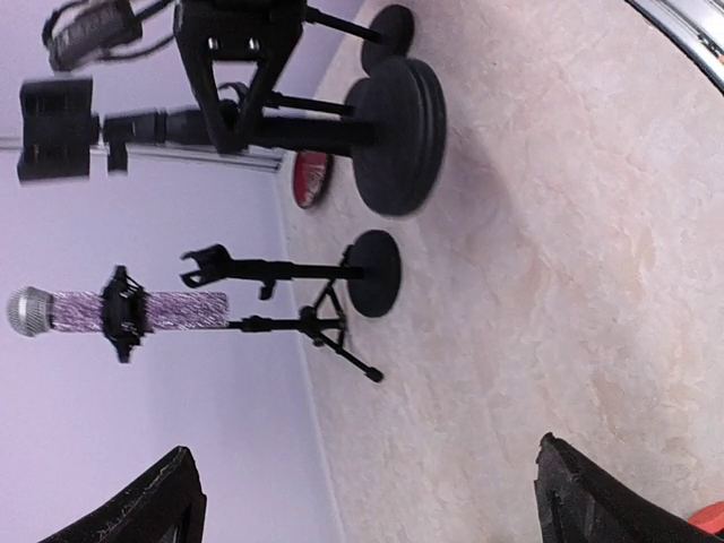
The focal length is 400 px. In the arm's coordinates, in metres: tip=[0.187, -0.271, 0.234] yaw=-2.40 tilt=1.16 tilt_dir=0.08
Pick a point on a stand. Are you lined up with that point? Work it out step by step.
Stand: pixel (370, 266)
Going straight down, the gripper lands at: (670, 367)
Offset right in the image ≈ -0.341 m
Offset up in the image ≈ 0.115 m
Image right, in the arm's axes = (cos(yaw), sin(yaw)) = (cos(-2.40), sin(-2.40)) = (-0.737, -0.675)
Image up, in the arm's axes = (-sin(yaw), cos(yaw)) = (0.675, -0.737)
Move = offset right * image right + offset up * image up = -0.341 * (-0.737, -0.675) + 0.115 * (0.675, -0.737) = (0.329, 0.145) m
Target = tip + move = (0.187, -0.271) + (0.329, 0.145) = (0.516, -0.126) m
Length of the move = sqrt(0.329^2 + 0.145^2) = 0.360 m
Lined up (within 0.02 m)? 0.360 >= 0.02, so no
